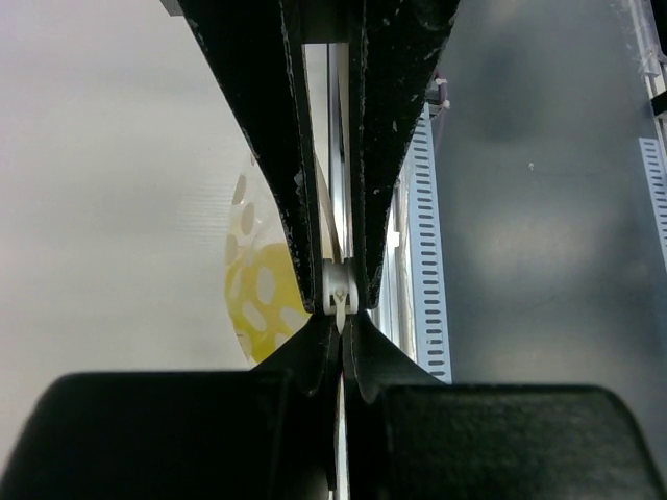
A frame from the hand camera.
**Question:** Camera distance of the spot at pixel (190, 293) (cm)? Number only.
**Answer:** 39.2

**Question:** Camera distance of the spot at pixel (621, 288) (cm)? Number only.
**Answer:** 53.3

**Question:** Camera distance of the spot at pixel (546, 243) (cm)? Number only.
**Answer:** 51.7

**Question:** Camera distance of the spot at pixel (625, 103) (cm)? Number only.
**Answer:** 61.9

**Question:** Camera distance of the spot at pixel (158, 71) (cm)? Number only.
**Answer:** 43.4

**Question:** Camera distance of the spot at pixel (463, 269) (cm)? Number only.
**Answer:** 47.7

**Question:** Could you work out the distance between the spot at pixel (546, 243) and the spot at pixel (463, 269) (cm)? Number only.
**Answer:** 13.0

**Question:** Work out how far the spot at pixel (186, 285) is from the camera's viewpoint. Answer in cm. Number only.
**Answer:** 39.2

